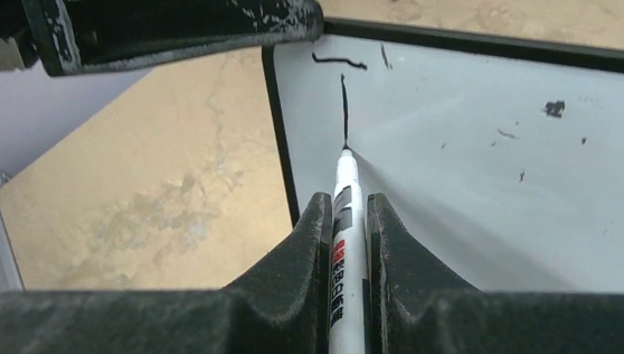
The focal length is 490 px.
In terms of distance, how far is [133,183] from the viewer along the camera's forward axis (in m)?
0.479

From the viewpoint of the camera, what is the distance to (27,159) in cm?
58.6

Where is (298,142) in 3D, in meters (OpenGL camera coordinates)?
(-0.006, 0.016, -0.221)

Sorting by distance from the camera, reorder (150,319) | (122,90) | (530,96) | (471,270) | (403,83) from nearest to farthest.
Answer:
(150,319) → (530,96) → (403,83) → (471,270) → (122,90)

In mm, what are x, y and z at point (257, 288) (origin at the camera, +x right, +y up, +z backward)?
(-10, -21, -94)

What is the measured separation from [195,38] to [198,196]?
0.956 feet

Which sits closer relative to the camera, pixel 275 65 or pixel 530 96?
pixel 530 96

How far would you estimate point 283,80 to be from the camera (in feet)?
0.676

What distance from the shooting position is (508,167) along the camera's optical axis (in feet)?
0.535

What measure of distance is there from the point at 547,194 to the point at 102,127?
49.5cm

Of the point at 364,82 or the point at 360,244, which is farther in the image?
the point at 364,82

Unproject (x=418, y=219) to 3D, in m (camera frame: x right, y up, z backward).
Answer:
(0.045, -0.017, -0.201)

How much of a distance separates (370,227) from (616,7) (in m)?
0.382

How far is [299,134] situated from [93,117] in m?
0.420

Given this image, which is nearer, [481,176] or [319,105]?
[481,176]

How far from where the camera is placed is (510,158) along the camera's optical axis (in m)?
0.160

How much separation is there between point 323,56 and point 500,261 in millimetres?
106

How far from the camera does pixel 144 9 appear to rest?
152mm

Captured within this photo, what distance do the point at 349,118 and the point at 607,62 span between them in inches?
3.81

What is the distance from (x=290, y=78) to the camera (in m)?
0.203

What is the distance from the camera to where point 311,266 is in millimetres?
102

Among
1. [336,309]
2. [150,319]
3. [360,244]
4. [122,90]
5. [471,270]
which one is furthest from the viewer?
[122,90]

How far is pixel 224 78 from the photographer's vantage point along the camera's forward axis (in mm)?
515
